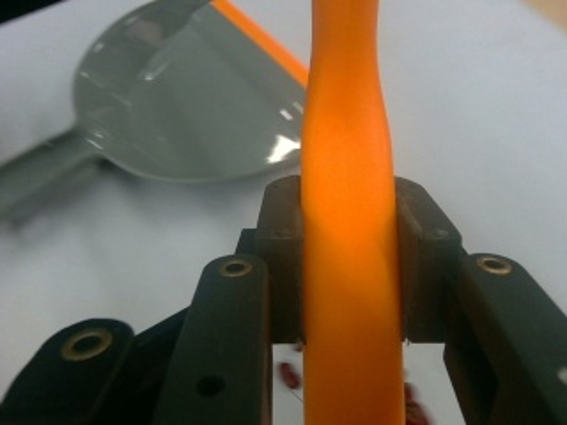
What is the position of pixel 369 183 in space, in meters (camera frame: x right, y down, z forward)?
(0.016, -0.005, 0.070)

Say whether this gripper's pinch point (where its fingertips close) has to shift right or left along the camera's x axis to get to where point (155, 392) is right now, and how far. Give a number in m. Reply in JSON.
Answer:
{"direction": "left", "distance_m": 0.038}

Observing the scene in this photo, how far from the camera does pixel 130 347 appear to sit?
0.061 meters

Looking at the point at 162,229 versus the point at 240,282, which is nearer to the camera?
the point at 240,282

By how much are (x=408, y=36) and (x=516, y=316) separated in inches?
11.52

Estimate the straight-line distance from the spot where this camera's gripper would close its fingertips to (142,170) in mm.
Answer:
162

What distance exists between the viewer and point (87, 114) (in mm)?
249

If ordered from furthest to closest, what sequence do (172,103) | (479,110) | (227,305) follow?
(172,103)
(479,110)
(227,305)

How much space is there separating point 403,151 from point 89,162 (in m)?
0.197

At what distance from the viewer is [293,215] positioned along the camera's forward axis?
0.253 ft

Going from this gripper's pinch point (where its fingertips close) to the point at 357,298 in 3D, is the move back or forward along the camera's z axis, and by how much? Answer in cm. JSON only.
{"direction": "back", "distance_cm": 3.8}

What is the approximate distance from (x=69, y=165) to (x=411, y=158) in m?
0.210

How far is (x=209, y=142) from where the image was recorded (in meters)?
0.269

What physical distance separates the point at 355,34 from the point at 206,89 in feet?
0.777

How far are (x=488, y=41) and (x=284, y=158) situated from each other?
189 mm

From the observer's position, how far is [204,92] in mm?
287

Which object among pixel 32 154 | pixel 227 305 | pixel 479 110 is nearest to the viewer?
pixel 227 305

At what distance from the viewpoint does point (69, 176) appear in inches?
9.43

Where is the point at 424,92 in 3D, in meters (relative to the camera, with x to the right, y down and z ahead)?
(0.102, -0.086, 0.270)

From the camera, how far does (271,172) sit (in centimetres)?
25.1

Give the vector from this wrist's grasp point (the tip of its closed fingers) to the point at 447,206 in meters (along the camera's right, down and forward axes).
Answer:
(0.084, -0.010, 0.120)

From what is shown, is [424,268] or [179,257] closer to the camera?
[424,268]

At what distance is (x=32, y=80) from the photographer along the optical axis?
313 mm

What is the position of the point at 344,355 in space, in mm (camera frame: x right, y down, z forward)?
(12, 27, 73)

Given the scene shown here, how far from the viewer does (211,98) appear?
284mm

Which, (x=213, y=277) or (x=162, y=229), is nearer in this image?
(x=213, y=277)

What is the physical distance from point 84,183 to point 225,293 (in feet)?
0.784
